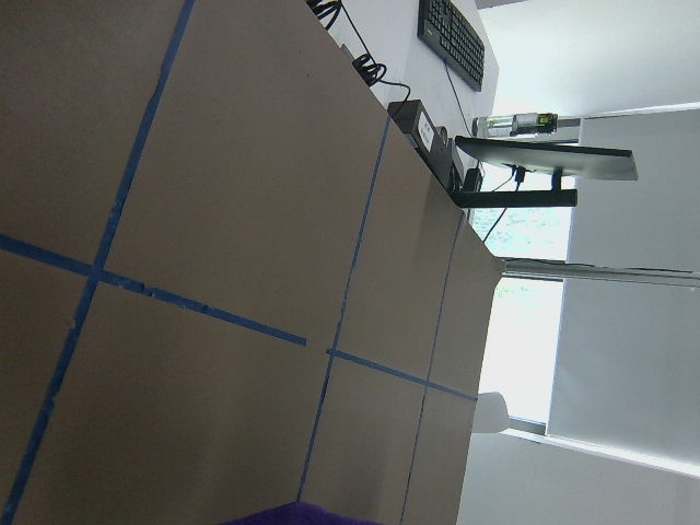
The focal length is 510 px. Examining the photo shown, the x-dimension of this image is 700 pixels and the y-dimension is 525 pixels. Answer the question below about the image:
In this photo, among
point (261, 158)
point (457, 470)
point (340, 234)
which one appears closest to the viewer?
point (261, 158)

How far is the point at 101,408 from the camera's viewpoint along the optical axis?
1.420ft

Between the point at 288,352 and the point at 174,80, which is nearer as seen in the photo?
the point at 174,80

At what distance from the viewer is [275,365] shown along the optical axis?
0.63 metres

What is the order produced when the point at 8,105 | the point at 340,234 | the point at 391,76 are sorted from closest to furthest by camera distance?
the point at 8,105 < the point at 340,234 < the point at 391,76

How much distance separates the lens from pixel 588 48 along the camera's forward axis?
2.29 metres

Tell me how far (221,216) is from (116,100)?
0.15 metres

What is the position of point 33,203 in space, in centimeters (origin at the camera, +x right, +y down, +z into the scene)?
(-23.4, -4.5, 37.4)

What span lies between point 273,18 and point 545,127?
3.463 ft

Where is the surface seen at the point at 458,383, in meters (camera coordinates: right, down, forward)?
(0.269, 0.293, 1.265)

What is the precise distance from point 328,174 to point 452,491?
955 millimetres

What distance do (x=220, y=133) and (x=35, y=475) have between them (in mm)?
345

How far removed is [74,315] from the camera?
40.8 cm

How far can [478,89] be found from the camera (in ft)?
4.88

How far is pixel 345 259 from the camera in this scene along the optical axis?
0.76 metres

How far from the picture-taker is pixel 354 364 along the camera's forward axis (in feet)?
2.64

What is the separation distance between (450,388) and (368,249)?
1.808 ft

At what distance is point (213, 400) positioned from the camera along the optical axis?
546 mm

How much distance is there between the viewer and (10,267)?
1.192ft

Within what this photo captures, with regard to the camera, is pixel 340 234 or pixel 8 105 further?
pixel 340 234

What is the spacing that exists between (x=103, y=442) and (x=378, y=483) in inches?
23.42

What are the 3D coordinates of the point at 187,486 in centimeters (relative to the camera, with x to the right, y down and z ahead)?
(-16.8, 22.7, 52.3)

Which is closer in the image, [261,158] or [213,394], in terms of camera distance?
[213,394]
